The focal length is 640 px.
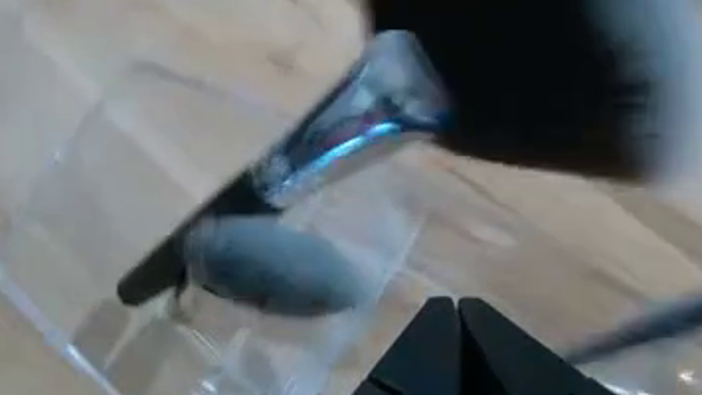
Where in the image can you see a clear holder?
(184, 311)

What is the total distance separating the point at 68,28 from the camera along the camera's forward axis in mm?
254

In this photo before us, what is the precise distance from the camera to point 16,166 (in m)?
0.239

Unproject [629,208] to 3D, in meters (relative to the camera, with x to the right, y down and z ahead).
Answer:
(0.087, 0.003, 0.193)

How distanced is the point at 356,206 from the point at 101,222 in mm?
88

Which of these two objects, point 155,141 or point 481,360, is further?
point 155,141

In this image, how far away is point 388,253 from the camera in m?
0.203

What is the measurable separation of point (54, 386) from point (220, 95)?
0.110m

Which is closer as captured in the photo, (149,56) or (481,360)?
(481,360)

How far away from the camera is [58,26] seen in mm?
256

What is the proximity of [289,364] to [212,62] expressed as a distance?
0.112 metres

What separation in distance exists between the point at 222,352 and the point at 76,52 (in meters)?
0.129

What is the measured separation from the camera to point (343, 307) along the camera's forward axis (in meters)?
0.201

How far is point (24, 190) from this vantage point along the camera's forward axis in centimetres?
23.5

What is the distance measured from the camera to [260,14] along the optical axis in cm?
24.0

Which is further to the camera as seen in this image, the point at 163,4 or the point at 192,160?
the point at 163,4

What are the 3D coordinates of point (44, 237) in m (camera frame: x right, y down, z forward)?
(-0.105, 0.014, 0.228)

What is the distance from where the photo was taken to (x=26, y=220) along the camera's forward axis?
0.759ft
